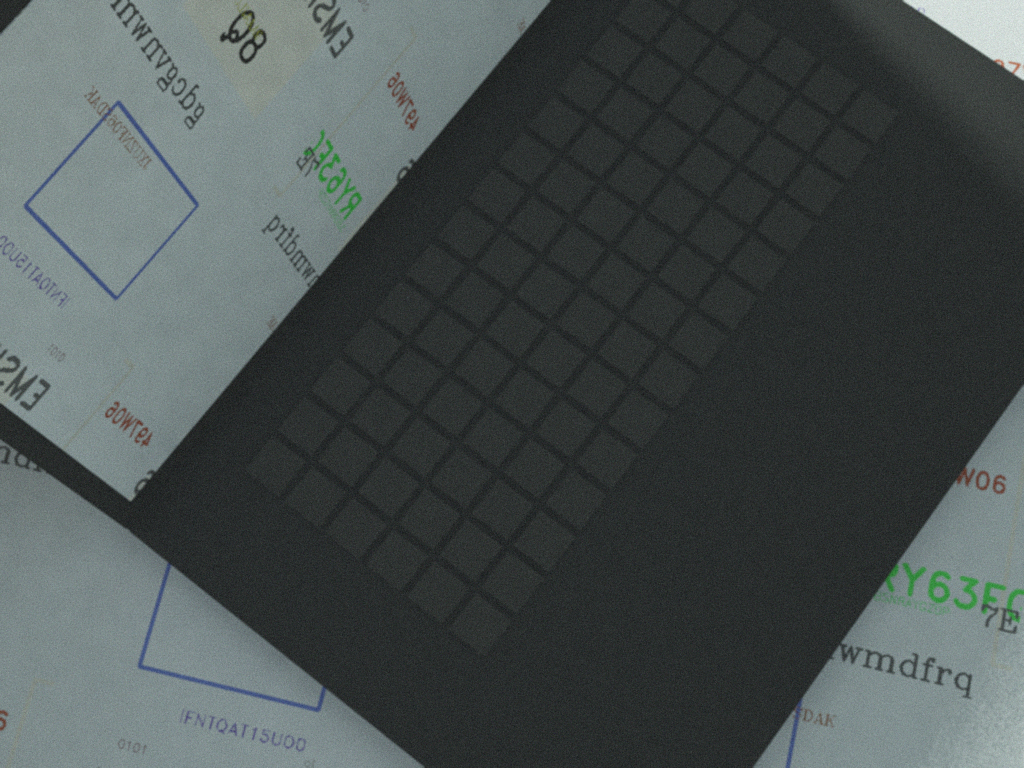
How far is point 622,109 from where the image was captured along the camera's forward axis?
600mm

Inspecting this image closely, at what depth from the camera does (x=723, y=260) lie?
58.5 cm

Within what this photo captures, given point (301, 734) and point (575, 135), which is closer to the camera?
point (301, 734)

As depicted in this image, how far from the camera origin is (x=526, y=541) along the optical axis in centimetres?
55.7

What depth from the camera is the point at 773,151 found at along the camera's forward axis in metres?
0.595

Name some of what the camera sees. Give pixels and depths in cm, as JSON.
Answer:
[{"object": "laptop", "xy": [515, 336], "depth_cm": 57.7}]

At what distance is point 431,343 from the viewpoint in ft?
1.890

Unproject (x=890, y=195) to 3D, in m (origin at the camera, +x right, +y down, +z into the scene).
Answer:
(0.145, -0.072, 0.591)

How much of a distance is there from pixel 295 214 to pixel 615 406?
136 millimetres

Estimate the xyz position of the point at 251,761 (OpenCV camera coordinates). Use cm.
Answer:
(-9.3, 13.5, 55.1)

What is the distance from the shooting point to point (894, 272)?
0.584m

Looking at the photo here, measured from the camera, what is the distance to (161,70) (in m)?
0.446

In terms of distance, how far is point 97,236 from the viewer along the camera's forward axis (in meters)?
0.462

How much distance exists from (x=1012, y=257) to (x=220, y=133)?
0.301 metres

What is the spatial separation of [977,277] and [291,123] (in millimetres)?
264

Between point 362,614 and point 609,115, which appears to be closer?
point 362,614

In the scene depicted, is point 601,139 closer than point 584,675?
No

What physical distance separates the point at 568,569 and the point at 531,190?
0.146 metres
